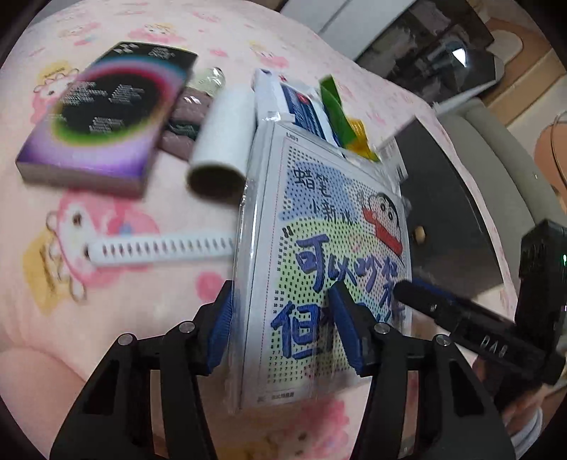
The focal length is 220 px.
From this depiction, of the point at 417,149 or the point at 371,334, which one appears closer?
the point at 371,334

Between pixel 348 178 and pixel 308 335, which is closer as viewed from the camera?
pixel 308 335

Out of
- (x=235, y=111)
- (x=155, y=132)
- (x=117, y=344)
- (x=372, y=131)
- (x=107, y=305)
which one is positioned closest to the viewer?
(x=117, y=344)

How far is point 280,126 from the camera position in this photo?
13.7cm

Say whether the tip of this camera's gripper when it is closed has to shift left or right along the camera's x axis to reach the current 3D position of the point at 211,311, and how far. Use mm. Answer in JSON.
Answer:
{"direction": "left", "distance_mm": 30}

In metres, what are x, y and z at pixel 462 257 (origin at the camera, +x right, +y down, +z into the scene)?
(0.214, 0.032, 0.190)

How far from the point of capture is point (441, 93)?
1.451 meters

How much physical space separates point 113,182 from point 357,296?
0.543ft

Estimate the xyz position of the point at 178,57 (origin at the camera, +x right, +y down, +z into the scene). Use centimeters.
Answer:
(-10.4, -17.4, 14.7)

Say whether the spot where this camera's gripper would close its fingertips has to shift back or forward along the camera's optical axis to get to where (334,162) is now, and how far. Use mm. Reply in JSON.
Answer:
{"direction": "forward", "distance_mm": 27}

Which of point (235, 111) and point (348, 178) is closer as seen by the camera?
point (235, 111)

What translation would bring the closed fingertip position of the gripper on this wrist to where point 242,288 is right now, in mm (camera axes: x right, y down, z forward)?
(-18, -7, -32)

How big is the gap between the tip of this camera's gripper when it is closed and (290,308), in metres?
0.025

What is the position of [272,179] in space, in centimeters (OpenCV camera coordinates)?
(-0.5, -2.9, 12.1)

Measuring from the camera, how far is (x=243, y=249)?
108 mm

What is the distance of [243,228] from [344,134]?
0.180 meters

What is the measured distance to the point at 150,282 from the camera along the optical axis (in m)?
0.096

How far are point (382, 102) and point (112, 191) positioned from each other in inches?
36.21

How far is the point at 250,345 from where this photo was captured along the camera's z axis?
0.295ft

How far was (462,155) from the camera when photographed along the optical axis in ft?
2.793

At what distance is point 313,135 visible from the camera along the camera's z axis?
15.4 centimetres

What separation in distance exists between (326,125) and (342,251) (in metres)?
0.140

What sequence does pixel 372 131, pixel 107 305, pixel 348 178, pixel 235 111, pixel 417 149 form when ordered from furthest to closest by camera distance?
pixel 372 131
pixel 417 149
pixel 348 178
pixel 235 111
pixel 107 305

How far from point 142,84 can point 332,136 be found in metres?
0.184

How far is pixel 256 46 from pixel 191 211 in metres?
0.365

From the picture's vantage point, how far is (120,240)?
9.3cm

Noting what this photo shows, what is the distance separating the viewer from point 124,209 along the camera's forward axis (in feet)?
0.329
